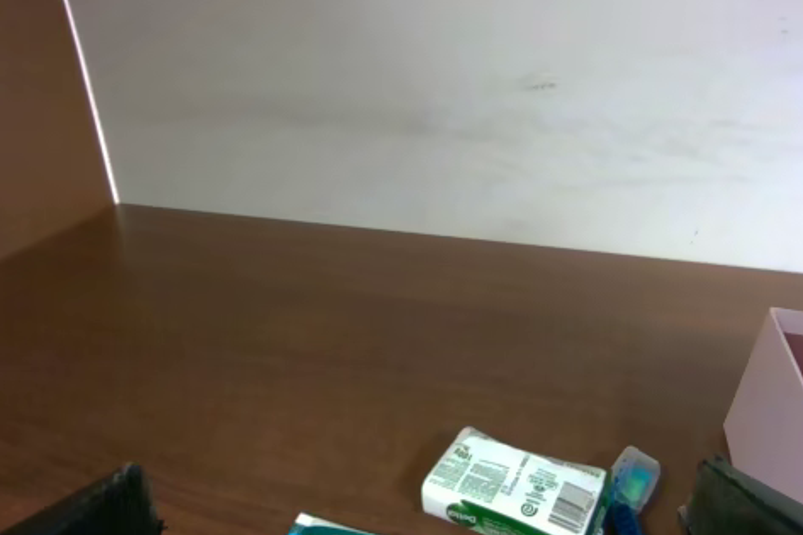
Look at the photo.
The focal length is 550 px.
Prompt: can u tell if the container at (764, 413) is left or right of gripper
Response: right

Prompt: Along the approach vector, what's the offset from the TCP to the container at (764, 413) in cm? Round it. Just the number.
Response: 17

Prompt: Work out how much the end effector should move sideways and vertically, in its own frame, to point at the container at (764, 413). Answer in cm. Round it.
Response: 19 to the right; 12 down

